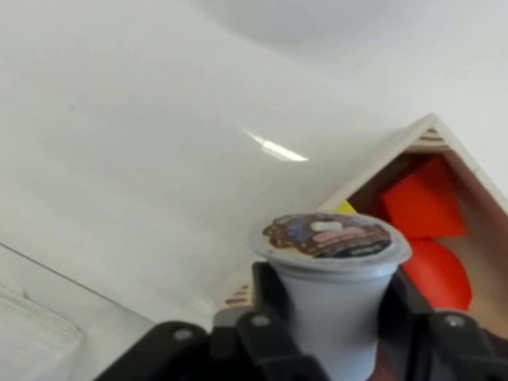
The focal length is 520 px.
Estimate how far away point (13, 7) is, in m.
0.31
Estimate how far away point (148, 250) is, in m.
0.31
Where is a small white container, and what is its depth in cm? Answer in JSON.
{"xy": [341, 322], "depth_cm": 14.9}
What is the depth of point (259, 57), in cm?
29.2
